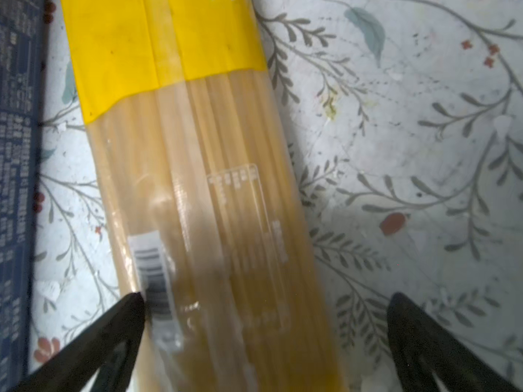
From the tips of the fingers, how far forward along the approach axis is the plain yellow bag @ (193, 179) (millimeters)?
16
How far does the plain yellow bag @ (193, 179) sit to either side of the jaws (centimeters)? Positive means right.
-2.5
